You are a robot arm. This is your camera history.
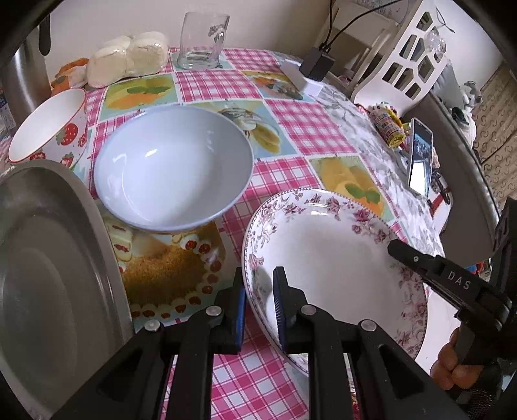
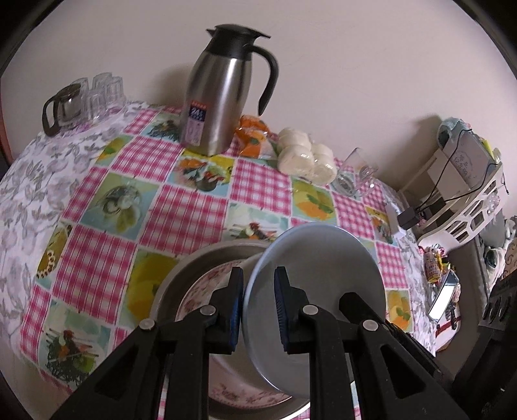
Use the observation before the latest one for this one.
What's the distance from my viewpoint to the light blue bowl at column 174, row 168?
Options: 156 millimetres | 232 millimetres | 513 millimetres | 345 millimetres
156 millimetres

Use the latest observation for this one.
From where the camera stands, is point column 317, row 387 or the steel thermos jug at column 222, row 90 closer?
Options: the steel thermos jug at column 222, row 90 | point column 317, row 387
point column 317, row 387

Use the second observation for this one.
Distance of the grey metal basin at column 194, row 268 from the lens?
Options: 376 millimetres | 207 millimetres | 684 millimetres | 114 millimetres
207 millimetres

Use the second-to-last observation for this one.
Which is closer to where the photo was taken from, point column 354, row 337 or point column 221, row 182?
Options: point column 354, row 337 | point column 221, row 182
point column 354, row 337

